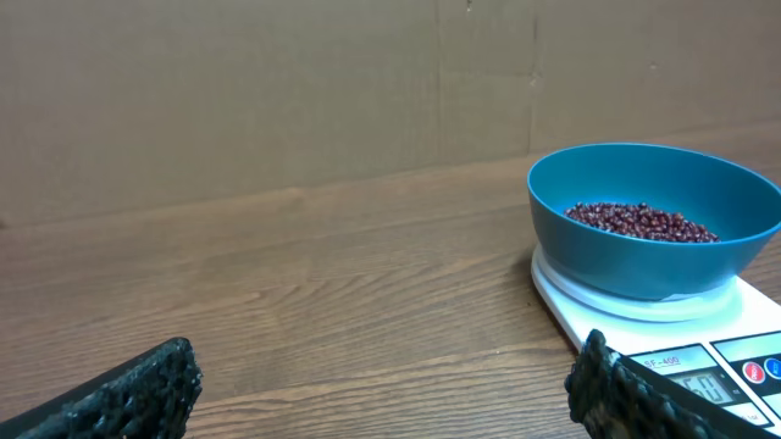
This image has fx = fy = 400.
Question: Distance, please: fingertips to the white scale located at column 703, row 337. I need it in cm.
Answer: The gap is 28.2 centimeters.

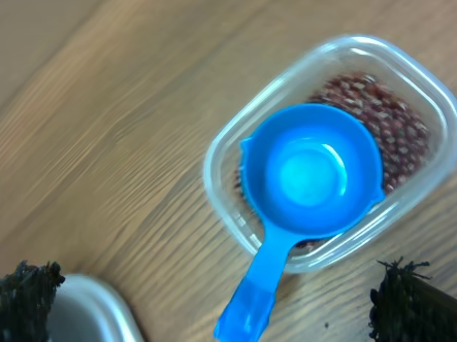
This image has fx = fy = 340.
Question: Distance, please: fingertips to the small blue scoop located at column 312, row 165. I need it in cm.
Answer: The gap is 17.6 centimeters.

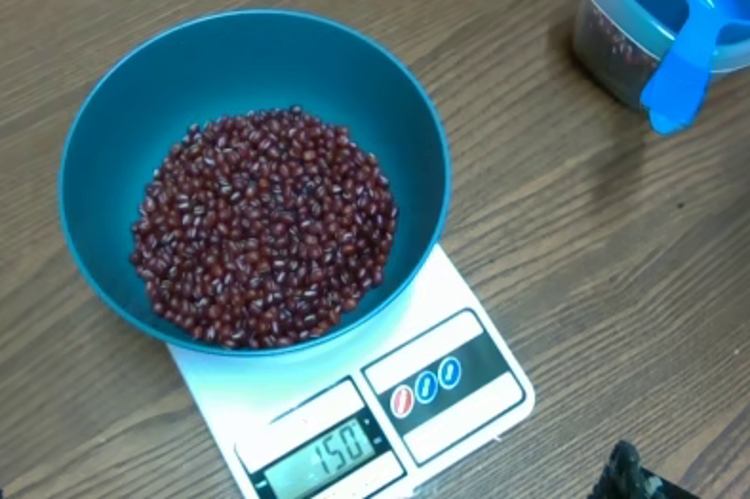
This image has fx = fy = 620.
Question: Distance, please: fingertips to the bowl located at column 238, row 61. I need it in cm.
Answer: The gap is 26.3 centimeters.

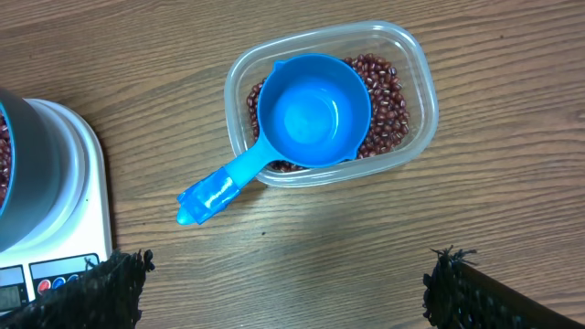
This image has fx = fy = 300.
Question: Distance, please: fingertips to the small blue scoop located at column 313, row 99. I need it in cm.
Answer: The gap is 19.3 centimeters.

